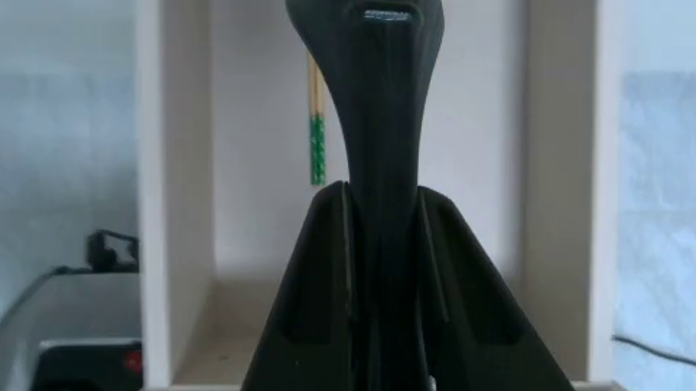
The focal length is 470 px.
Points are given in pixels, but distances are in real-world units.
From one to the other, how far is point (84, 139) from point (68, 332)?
0.419m

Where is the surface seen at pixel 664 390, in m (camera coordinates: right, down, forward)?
(0.642, 0.395, 0.936)

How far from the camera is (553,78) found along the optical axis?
44.6 centimetres

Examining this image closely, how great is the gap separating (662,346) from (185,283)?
960 millimetres

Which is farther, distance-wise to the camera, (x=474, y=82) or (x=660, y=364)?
(x=660, y=364)

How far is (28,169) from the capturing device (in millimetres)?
921

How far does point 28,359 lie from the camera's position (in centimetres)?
64.1

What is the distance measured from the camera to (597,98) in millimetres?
381

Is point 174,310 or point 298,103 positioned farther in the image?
point 298,103

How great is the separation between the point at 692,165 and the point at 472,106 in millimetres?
654

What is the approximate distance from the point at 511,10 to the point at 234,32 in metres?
0.285

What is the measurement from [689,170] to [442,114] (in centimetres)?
67.8

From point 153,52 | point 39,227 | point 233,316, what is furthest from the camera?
point 39,227

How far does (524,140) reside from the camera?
50.3cm

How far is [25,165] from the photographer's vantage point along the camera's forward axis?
3.021 feet

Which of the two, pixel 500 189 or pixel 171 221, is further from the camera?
pixel 500 189

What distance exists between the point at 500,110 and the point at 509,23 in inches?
3.50

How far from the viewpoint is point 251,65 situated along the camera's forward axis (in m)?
0.492

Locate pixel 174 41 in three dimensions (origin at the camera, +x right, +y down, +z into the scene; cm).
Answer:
(-13.8, -12.2, 37.6)

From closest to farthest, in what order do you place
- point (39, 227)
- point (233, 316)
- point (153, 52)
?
1. point (153, 52)
2. point (233, 316)
3. point (39, 227)

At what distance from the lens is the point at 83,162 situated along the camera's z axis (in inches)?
36.06

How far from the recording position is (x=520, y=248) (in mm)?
501

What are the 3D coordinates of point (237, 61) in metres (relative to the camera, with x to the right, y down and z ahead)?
(-0.114, -0.138, 0.490)
